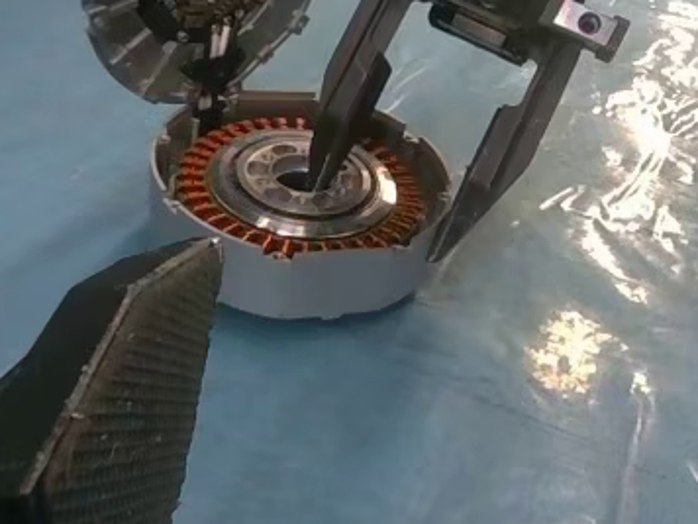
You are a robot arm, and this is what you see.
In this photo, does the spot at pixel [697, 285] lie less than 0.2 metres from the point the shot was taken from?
no
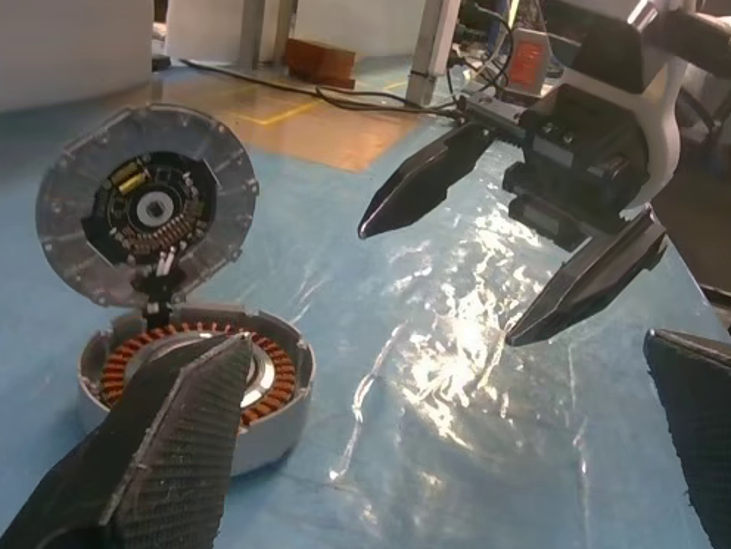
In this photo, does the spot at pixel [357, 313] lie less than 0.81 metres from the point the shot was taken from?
yes
